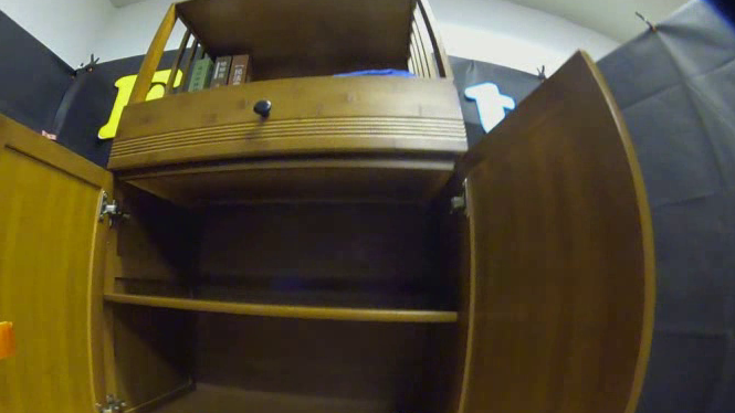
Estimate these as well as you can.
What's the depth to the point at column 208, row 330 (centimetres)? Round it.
75

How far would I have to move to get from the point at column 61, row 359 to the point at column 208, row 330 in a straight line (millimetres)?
457

